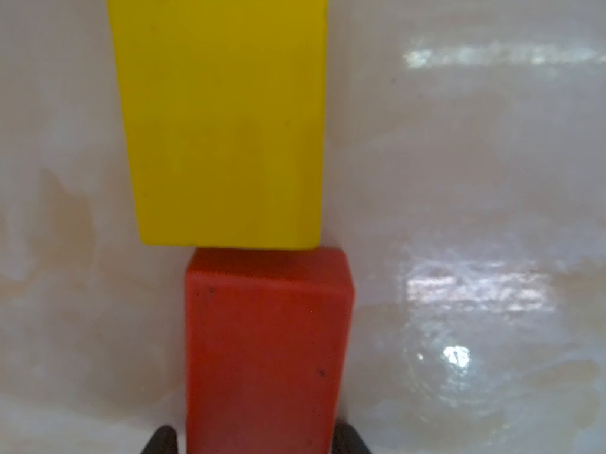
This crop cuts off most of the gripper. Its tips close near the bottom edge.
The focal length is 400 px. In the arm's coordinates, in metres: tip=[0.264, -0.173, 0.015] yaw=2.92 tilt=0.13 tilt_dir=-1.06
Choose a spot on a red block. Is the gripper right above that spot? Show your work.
Red block: at (266, 381)
Where the gripper would land: (258, 444)
Gap right in the picture ≈ 0.002 m
Gap up in the picture ≈ 0.026 m
Picture right, in the arm's axes = (cos(yaw), sin(yaw)) = (cos(2.92), sin(2.92)) = (-0.976, 0.220)
Picture up, in the arm's axes = (-sin(yaw), cos(yaw)) = (-0.220, -0.976)
Move = gap right × picture right + gap up × picture up = 0.002 × (-0.976, 0.220) + 0.026 × (-0.220, -0.976) = (-0.008, -0.025) m
Target = tip + move = (0.264, -0.173) + (-0.008, -0.025) = (0.256, -0.198) m
Length of the move = √((-0.008)² + (-0.025)²) = 0.026 m
Lined up (within 0.02 m)? 0.026 ≥ 0.02, so no
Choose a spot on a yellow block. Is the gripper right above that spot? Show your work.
Yellow block: at (226, 58)
Where the gripper would land: (258, 444)
Gap right in the picture ≈ -0.003 m
Gap up in the picture ≈ 0.082 m
Picture right, in the arm's axes = (cos(yaw), sin(yaw)) = (cos(2.92), sin(2.92)) = (-0.976, 0.220)
Picture up, in the arm's axes = (-sin(yaw), cos(yaw)) = (-0.220, -0.976)
Move = gap right × picture right + gap up × picture up = -0.003 × (-0.976, 0.220) + 0.082 × (-0.220, -0.976) = (-0.015, -0.081) m
Target = tip + move = (0.264, -0.173) + (-0.015, -0.081) = (0.249, -0.254) m
Length of the move = √((-0.015)² + (-0.081)²) = 0.082 m
Lined up (within 0.02 m)? 0.082 ≥ 0.02, so no
